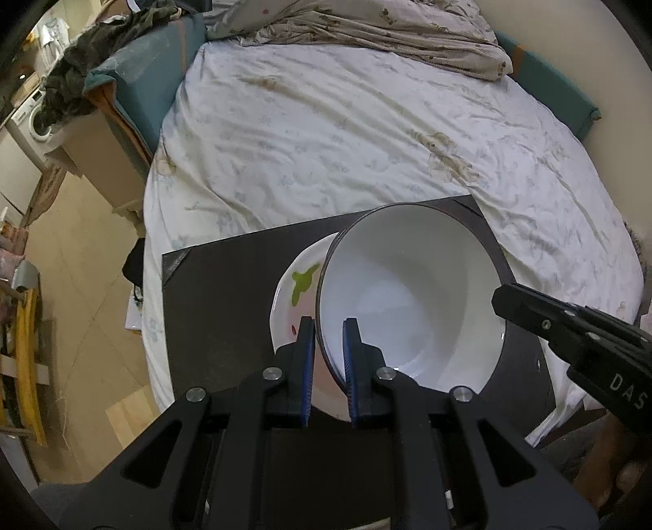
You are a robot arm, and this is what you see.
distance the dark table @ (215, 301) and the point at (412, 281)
22.7 centimeters
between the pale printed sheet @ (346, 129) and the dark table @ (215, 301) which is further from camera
the pale printed sheet
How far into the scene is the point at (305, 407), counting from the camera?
6.7 centimeters
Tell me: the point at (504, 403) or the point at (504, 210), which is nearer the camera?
the point at (504, 403)
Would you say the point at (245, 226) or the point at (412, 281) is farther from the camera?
the point at (245, 226)
